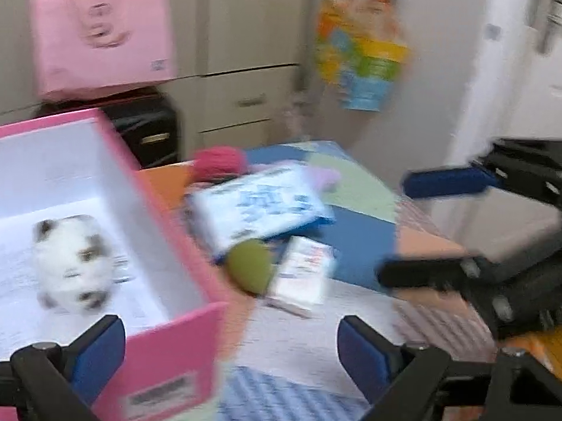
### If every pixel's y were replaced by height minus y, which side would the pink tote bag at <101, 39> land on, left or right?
Left

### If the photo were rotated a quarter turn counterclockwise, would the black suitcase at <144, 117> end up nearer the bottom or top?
Bottom

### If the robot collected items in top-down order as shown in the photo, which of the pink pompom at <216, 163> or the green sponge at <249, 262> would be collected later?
The green sponge

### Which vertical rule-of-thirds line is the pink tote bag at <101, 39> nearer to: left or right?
Left

